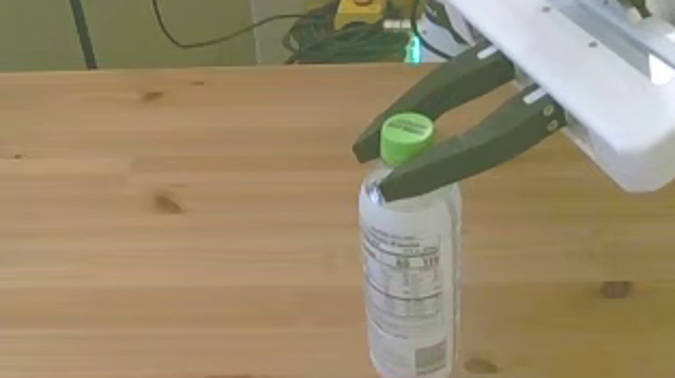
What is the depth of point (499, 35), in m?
0.481
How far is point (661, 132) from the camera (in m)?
0.389
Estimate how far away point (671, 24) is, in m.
0.443
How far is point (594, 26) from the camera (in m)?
0.460
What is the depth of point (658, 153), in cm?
39.0
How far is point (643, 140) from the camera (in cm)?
38.9
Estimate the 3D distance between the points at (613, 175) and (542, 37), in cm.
9.2
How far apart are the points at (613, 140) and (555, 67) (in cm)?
6.3
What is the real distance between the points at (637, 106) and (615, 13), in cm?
7.2
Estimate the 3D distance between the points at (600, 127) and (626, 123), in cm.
1.2
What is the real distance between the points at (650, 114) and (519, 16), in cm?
11.4
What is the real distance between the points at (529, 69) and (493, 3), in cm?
6.7
